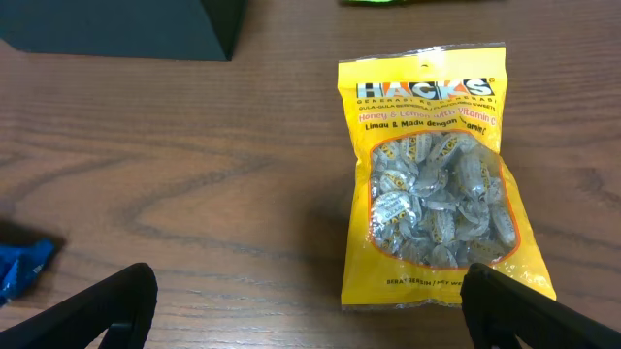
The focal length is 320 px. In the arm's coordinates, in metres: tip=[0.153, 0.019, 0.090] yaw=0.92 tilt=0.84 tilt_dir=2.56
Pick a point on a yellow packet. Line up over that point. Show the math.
Yellow packet: at (439, 221)
Spot straight below the gripper: (322, 298)
Offset right in the picture ≈ 0.068 m
Offset up in the picture ≈ 0.040 m
Picture right, in the arm's axes = (cos(yaw), sin(yaw)) = (cos(0.92), sin(0.92)) = (0.606, 0.796)
Picture up, in the arm's axes = (-sin(yaw), cos(yaw)) = (-0.796, 0.606)
Move = offset right * picture right + offset up * picture up = 0.068 * (0.606, 0.796) + 0.040 * (-0.796, 0.606) = (0.009, 0.078) m
New position = tip + move = (0.153, 0.019) + (0.009, 0.078) = (0.162, 0.097) m
Distance to move = sqrt(0.009^2 + 0.078^2) = 0.079 m
Lined up before moving (within 0.02 m)? 0.079 >= 0.02, so no
